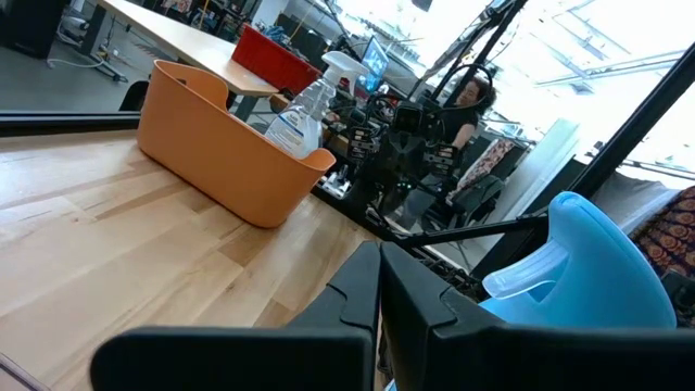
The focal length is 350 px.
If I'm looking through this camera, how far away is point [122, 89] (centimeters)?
That's 308cm.

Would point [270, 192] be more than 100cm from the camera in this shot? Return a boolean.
False

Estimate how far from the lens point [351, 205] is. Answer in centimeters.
Looks like 78cm.

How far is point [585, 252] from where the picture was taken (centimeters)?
12cm.

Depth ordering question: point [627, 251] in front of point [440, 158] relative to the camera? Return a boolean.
True

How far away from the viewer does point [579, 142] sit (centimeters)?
I'd estimate 410cm.

